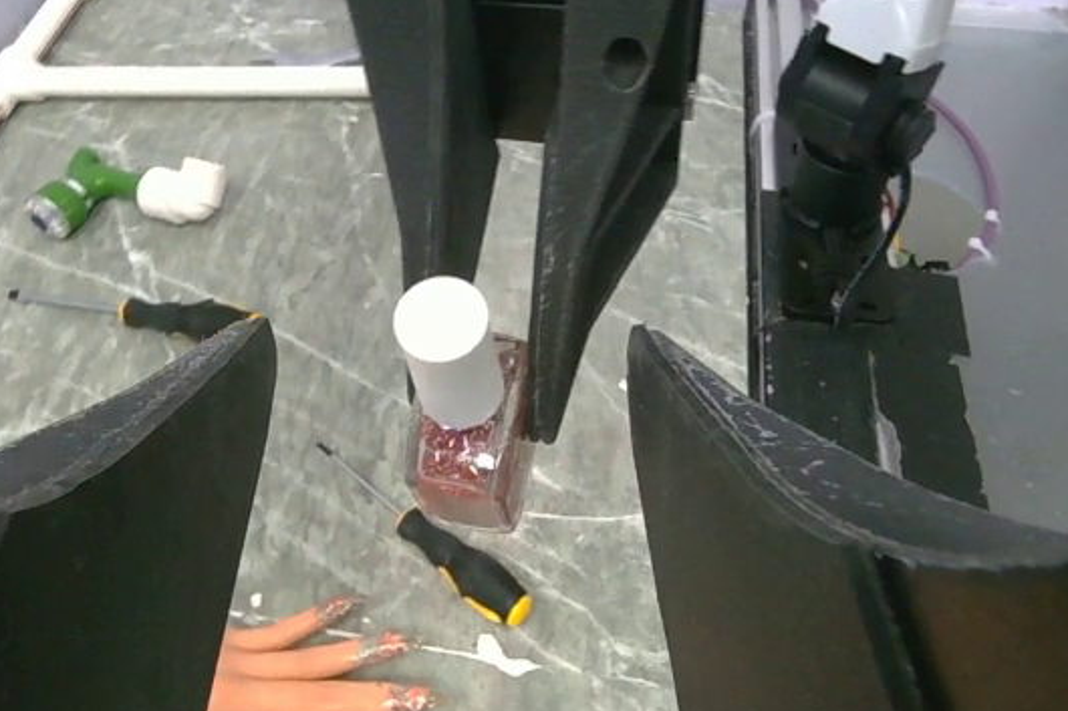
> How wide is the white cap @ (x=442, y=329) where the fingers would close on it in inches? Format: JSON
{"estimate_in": 0.6}
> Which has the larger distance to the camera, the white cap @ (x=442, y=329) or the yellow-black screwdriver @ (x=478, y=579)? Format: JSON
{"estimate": "yellow-black screwdriver"}
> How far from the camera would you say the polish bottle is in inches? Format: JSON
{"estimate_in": 6.6}
